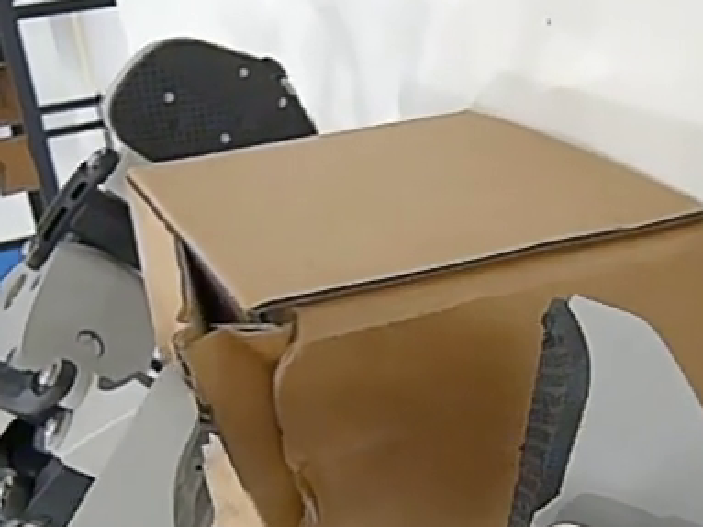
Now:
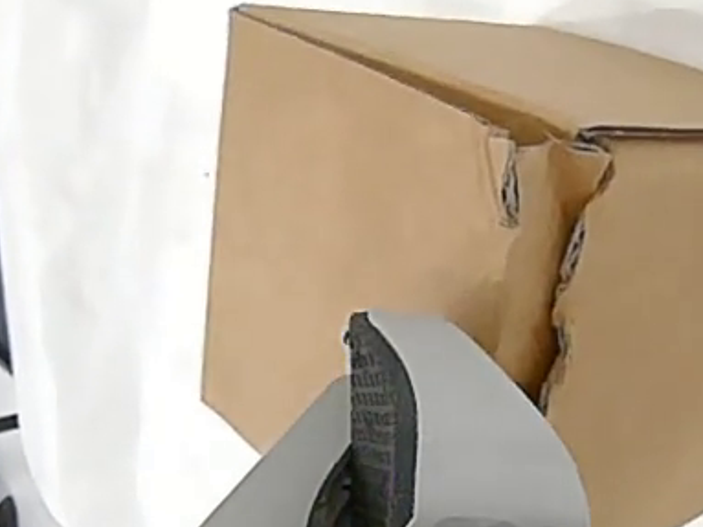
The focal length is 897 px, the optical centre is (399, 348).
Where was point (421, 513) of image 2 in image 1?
moved
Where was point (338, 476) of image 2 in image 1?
moved
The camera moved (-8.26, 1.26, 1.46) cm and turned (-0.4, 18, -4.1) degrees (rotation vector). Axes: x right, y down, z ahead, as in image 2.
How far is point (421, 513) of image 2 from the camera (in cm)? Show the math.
Same point in image 1: it moved, so can't triangulate
Estimated depth: about 9.5 cm
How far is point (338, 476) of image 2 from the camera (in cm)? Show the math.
Same point in image 1: it moved, so can't triangulate
Estimated depth: about 11.4 cm
